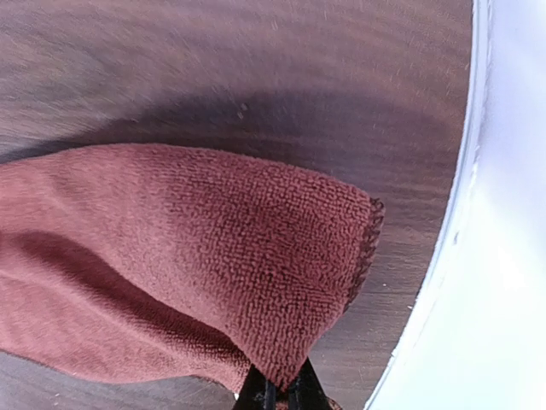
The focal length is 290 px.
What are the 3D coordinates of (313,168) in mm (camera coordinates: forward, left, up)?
(128, -16, 15)

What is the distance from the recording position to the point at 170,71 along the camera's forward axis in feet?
0.371

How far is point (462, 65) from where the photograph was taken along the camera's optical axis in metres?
0.121

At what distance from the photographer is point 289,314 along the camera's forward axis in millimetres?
82

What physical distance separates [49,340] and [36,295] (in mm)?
34

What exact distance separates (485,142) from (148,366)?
233 mm

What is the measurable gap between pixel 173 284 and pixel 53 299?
96mm

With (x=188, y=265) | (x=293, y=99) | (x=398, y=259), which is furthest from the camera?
(x=398, y=259)

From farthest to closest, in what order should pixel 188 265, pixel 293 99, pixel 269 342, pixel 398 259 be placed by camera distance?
pixel 398 259 → pixel 293 99 → pixel 188 265 → pixel 269 342

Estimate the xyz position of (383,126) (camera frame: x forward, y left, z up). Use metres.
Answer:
(0.126, -0.050, 0.036)

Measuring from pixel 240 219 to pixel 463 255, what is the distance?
136 mm

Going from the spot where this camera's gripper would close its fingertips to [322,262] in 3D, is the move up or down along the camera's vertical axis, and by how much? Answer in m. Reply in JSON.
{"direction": "up", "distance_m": 0.036}

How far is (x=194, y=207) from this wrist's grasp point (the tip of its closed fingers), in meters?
0.062

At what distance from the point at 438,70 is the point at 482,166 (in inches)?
2.35

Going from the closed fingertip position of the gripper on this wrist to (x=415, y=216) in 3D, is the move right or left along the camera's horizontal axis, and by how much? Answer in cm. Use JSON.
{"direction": "right", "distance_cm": 7.0}

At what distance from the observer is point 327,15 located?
0.112 meters

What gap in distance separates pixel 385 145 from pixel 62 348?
22.7 cm

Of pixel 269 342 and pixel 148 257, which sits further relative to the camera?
pixel 148 257

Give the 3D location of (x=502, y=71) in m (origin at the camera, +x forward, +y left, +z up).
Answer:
(0.123, -0.134, 0.078)

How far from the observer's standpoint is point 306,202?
9.3 centimetres

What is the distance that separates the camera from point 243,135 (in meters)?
0.122

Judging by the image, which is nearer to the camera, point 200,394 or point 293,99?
point 293,99

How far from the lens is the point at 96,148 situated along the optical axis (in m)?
0.114

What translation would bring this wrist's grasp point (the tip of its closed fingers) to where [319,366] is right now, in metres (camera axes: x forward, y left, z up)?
(0.063, -0.024, -0.044)

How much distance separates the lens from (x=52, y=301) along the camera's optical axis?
13.1cm

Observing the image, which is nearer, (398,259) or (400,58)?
(400,58)

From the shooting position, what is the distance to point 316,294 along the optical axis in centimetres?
8.5
